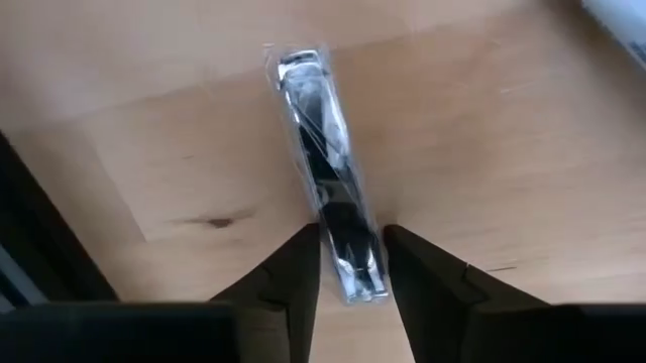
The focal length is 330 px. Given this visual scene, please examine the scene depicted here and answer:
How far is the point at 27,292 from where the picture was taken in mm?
114

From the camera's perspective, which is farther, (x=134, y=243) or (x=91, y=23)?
(x=134, y=243)

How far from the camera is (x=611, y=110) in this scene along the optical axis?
0.301ft

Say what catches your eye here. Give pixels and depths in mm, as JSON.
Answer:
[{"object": "wrapped dark razor", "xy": [328, 192], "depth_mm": 97}]

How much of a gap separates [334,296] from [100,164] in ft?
0.321

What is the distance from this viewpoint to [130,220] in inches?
4.66

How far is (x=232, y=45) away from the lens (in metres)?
0.088

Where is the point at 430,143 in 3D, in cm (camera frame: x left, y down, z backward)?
(-3.2, -1.2, -9.9)

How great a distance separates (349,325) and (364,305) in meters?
0.014

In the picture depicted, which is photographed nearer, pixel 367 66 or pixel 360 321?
pixel 367 66

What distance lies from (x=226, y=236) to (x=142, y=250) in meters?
0.035

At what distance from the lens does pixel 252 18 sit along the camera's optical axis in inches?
3.31

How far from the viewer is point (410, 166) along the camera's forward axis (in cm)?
10.3

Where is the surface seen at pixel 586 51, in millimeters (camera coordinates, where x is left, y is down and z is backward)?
(-68, -35, -84)

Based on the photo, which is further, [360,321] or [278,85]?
[360,321]

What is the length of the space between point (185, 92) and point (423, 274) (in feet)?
0.267

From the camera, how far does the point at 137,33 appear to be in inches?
3.42

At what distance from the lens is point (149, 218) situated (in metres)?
0.118
